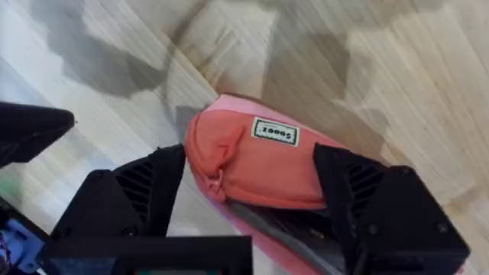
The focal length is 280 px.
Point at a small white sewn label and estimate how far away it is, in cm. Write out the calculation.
Position in the image: (270, 130)
Edges: (252, 126), (299, 136)
Apparent size = sqrt((299 - 252)^2 + (136 - 126)^2) = 48 px
True size ≈ 3.9 cm
Distance = focal length * true size / apparent size = 280 * 3.9 / 48 = 22.8 cm
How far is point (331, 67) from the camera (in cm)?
23.2
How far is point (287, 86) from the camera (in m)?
0.242
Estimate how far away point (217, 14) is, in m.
0.225
